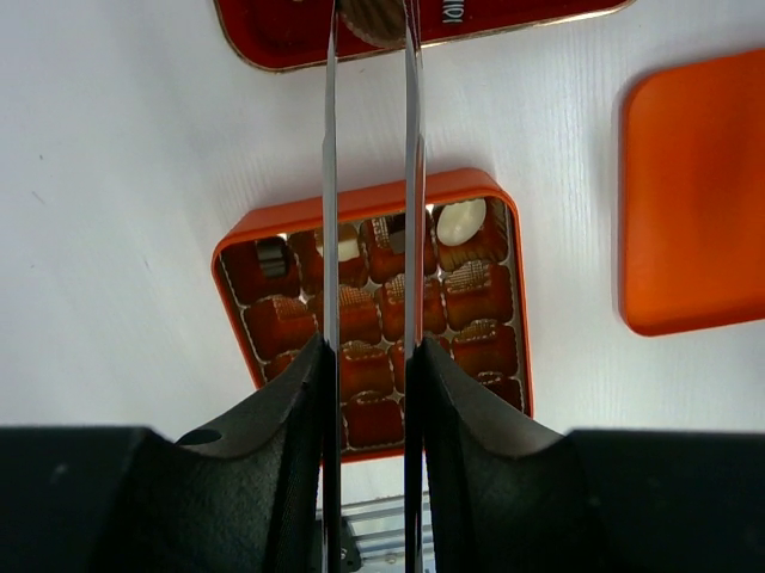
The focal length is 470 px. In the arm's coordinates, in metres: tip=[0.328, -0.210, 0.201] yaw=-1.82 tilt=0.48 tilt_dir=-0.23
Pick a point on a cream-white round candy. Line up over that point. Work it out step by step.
Cream-white round candy: at (460, 221)
Spot straight below the gripper: (378, 218)
Gap right in the image ≈ 0.053 m
Gap up in the image ≈ -0.002 m
Image right, in the arm's axes = (cos(yaw), sin(yaw)) = (cos(-1.82), sin(-1.82)) = (-0.247, -0.969)
Image up, in the arm's axes = (-sin(yaw), cos(yaw)) = (0.969, -0.247)
Move = gap right × image right + gap up × image up = 0.053 × (-0.247, -0.969) + (-0.002) × (0.969, -0.247) = (-0.015, -0.051) m
Goal = tip + move = (0.328, -0.210) + (-0.015, -0.051) = (0.313, -0.261) m
Distance to move = √((-0.015)² + (-0.051)²) = 0.053 m
Already lined up (within 0.02 m)? 0.053 ≥ 0.02, so no
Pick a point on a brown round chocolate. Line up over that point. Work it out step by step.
Brown round chocolate: at (373, 18)
Spot straight below the gripper: (378, 218)
Gap right in the image ≈ 0.000 m
Gap up in the image ≈ 0.103 m
Image right, in the arm's axes = (cos(yaw), sin(yaw)) = (cos(-1.82), sin(-1.82)) = (-0.247, -0.969)
Image up, in the arm's axes = (-sin(yaw), cos(yaw)) = (0.969, -0.247)
Move = gap right × image right + gap up × image up = 0.000 × (-0.247, -0.969) + 0.103 × (0.969, -0.247) = (0.100, -0.025) m
Goal = tip + move = (0.328, -0.210) + (0.100, -0.025) = (0.428, -0.235) m
Distance to move = √(0.100² + (-0.025)²) = 0.103 m
Already lined up (within 0.02 m)? 0.103 ≥ 0.02, so no
